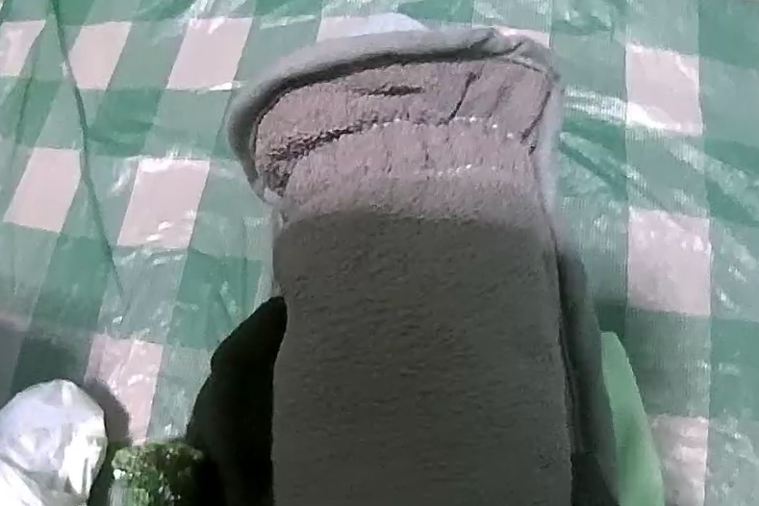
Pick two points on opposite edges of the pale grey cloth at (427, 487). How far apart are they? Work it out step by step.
Physical span ≈ 5.2 cm
Edges: (274, 497), (569, 478)
Span in the image = √((569 - 274)² + (497 - 478)²) = 296 px
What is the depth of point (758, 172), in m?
0.192
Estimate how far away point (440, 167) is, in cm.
12.0
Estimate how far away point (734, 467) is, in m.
0.167
